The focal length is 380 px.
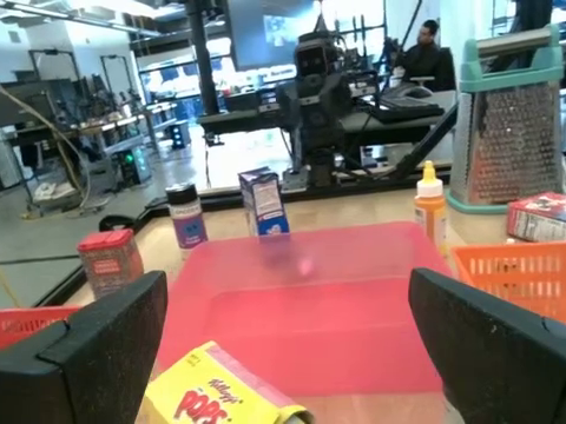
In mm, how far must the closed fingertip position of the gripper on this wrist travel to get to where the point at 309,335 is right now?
184

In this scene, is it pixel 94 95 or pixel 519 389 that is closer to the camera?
pixel 519 389

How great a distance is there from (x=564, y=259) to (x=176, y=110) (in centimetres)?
499.3

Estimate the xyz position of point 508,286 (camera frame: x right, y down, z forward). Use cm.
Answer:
(20.8, 7.0, 37.0)

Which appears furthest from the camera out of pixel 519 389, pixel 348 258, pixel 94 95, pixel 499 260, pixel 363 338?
pixel 94 95

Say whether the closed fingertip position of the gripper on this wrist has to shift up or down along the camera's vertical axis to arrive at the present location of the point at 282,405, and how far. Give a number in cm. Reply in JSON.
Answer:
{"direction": "down", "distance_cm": 5.3}

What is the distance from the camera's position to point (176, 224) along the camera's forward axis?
1.910ft

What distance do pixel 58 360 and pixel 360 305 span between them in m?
0.381

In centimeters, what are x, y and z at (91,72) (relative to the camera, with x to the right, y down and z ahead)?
(-248.1, -180.9, 473.2)

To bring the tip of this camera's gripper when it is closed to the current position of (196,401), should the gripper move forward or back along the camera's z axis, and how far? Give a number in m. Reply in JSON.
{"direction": "forward", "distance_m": 0.040}

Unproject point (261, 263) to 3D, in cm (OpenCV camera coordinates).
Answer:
(-2.7, 6.1, 45.7)

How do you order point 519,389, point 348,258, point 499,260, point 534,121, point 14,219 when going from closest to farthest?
point 519,389, point 499,260, point 348,258, point 534,121, point 14,219

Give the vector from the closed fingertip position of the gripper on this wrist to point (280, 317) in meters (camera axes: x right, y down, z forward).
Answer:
(-0.005, 0.093, 0.298)

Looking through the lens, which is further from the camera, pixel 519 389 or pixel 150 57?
pixel 150 57

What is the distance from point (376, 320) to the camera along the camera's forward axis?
38.1 cm

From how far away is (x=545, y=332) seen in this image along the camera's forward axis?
0.236 feet

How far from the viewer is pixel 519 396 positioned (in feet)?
0.237

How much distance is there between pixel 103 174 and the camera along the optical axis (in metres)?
4.473

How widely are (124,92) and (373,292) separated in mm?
5244

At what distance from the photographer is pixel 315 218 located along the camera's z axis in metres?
0.670

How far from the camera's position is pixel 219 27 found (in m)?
1.219

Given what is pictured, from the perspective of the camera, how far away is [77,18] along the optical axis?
15.064 ft

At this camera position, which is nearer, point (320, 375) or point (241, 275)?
point (320, 375)

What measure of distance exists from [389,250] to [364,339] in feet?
0.574

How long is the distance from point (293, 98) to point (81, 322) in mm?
529

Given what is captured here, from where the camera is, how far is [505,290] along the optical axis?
1.220ft

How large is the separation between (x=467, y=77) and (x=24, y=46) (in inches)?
229.84
